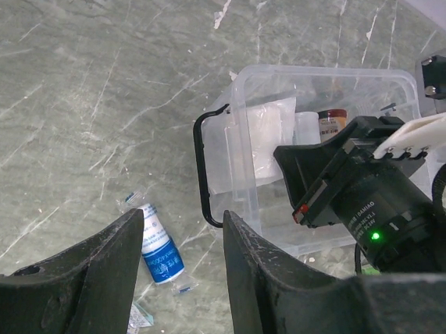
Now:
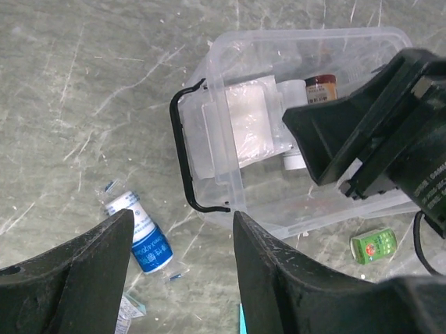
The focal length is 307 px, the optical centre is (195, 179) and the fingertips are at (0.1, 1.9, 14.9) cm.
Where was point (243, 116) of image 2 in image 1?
[262, 140]
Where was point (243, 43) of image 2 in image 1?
[265, 75]
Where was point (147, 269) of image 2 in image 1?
[158, 279]
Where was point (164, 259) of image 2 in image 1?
[175, 271]
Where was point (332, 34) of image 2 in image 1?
[344, 73]
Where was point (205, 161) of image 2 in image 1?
[224, 179]
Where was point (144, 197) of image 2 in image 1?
[161, 210]
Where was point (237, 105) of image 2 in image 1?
[257, 130]
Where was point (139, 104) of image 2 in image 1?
[163, 124]
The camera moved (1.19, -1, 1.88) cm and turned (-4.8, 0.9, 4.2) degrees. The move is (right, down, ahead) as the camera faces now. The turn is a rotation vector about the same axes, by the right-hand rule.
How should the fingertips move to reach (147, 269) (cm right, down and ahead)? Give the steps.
Same point in image 1: (158, 279)
Lens distortion: small
With the camera's turn undone = (158, 279) rotated by (4.8, -0.9, -4.2) degrees = (160, 254)
Shift in y = 254 - 269 = -15 px
Pixels from centre = 254 - 179 = 75 px
Depth = (focal length * move down - pixels from centre * move ahead) / shift = (307 * (-1) - 75 * 1.88) / (-15) = (-307 - 141) / (-15) = -448 / (-15) = 29.9 cm
Right of the camera = (x - centre x) * depth / focal length = (147 - 195) * 29.9 / 307 = -4.7 cm
Down from the camera = (y - centre y) * depth / focal length = (269 - 179) * 29.9 / 307 = 8.8 cm
Offset = (right, down, depth) - fingertips = (-4.7, 8.8, 29.9) - (0.1, 1.9, 14.9) = (-4.8, 6.9, 15.0) cm
Would closing now pinch that exact spot? no
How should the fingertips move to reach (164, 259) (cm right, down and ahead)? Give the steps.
Same point in image 1: (175, 271)
Lens distortion: small
With the camera's turn undone = (175, 271) rotated by (4.8, -0.9, -4.2) degrees = (176, 245)
Shift in y = 245 - 259 = -14 px
Pixels from centre = 245 - 179 = 66 px
Depth = (focal length * move down - pixels from centre * move ahead) / shift = (307 * (-1) - 66 * 1.88) / (-14) = (-307 - 124.08) / (-14) = -431.08 / (-14) = 30.8 cm
Right of the camera = (x - centre x) * depth / focal length = (164 - 195) * 30.8 / 307 = -3.1 cm
Down from the camera = (y - centre y) * depth / focal length = (259 - 179) * 30.8 / 307 = 8.0 cm
Offset = (right, down, depth) - fingertips = (-3.1, 8.0, 30.8) - (0.1, 1.9, 14.9) = (-3.2, 6.1, 15.9) cm
Would closing now pinch that exact spot? no
